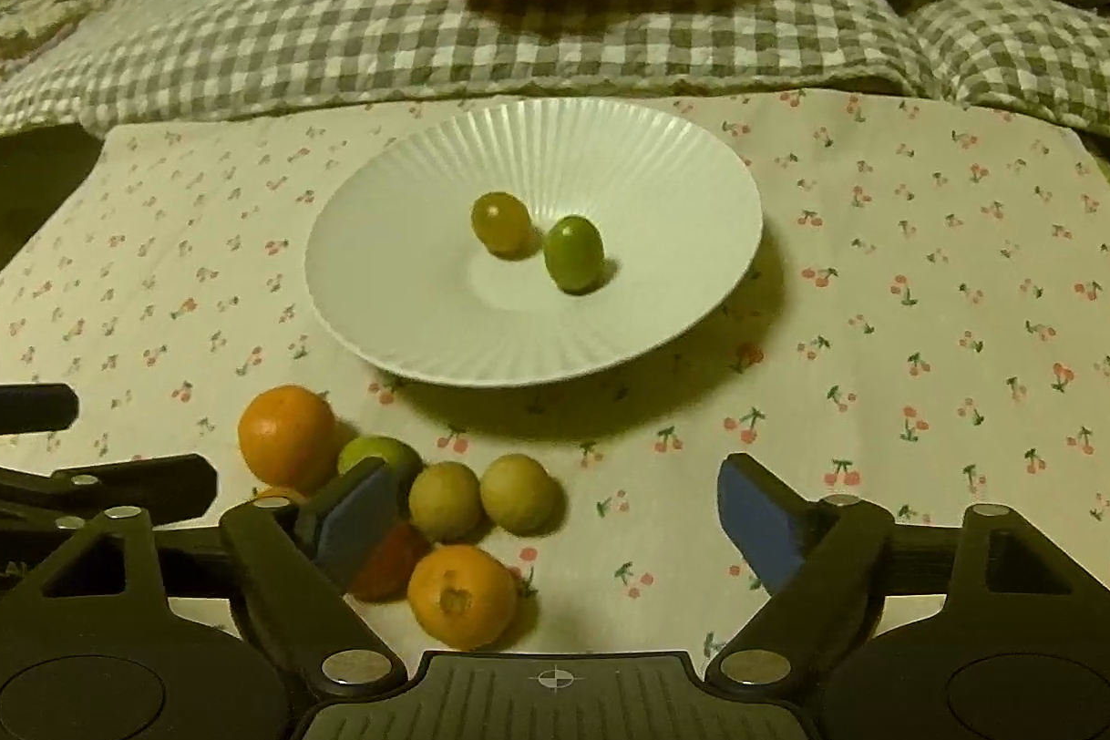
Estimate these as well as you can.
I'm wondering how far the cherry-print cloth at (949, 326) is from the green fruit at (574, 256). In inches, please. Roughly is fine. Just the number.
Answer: 7
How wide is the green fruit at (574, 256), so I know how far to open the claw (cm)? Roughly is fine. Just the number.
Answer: 3
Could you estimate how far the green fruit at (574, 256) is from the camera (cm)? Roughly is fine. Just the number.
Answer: 31
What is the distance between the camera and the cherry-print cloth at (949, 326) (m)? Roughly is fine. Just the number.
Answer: 0.28
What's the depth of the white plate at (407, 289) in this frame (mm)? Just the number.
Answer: 312
